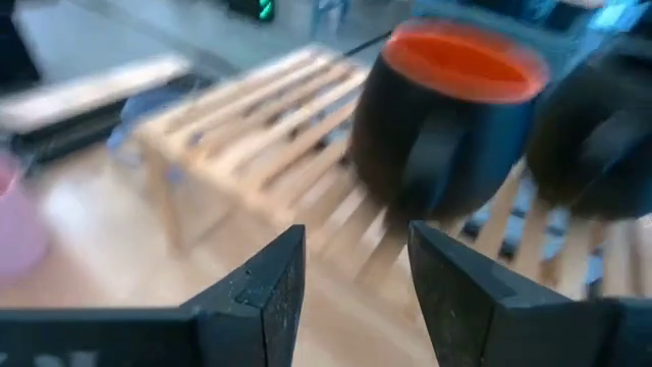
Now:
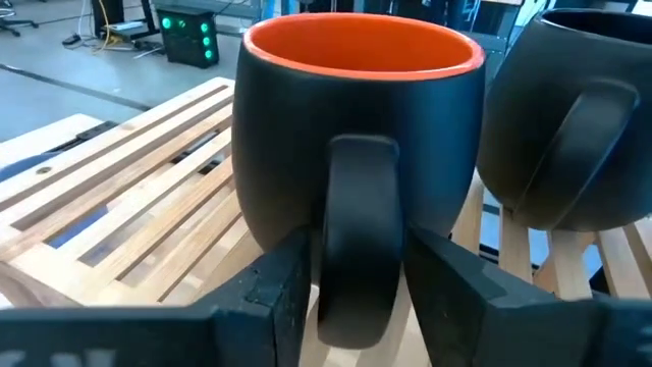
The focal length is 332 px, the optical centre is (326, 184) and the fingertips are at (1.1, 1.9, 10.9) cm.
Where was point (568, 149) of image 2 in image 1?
[588, 156]
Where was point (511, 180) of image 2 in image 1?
[547, 170]
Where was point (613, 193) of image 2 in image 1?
[622, 193]
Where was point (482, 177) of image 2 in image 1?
[528, 163]
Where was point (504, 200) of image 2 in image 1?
[540, 181]
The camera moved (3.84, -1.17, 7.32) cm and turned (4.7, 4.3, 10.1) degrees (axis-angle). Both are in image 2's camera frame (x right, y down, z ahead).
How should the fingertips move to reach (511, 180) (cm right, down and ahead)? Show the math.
Same point in image 1: (547, 170)
Lens distortion: small, but the shift is too small to rely on once the turn is undone
Depth by eye ≈ 17.9 cm
Right of the camera = (x − centre x) × depth / focal length = (511 − 326) × 17.9 / 332 = 10.0 cm
Down from the camera = (y − centre y) × depth / focal length = (180 − 184) × 17.9 / 332 = -0.2 cm
From the fingertips = (right, down, depth) − fingertips = (10.0, -0.2, 17.9) − (1.1, 1.9, 10.9) = (8.9, -2.1, 7.0) cm
Is that point where the fingertips would close? no
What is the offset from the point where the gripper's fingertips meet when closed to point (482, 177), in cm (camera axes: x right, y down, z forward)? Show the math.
Same point in image 1: (528, 163)
Lens distortion: small, but the shift is too small to rely on once the turn is undone
Depth by eye ≈ 20.1 cm
Right of the camera = (x − centre x) × depth / focal length = (482 − 326) × 20.1 / 332 = 9.4 cm
Down from the camera = (y − centre y) × depth / focal length = (177 − 184) × 20.1 / 332 = -0.4 cm
From the fingertips = (right, down, depth) − fingertips = (9.4, -0.4, 20.1) − (1.1, 1.9, 10.9) = (8.3, -2.3, 9.2) cm
Is that point where the fingertips would close? no
